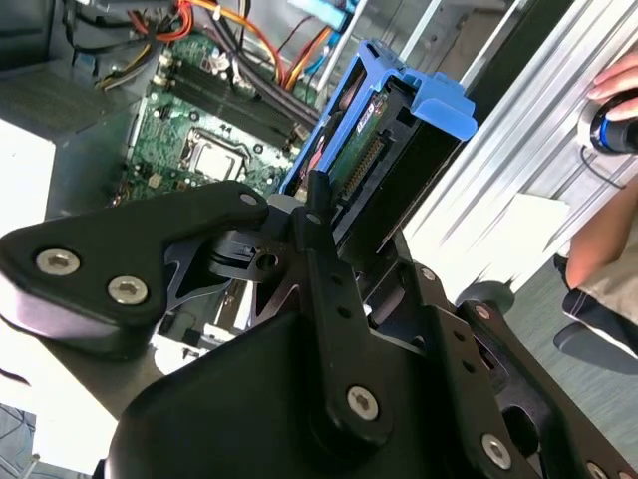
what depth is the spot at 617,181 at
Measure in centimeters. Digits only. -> 44.4
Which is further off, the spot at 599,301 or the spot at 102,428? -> spot at 599,301
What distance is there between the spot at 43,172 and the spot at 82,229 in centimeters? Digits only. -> 28.7
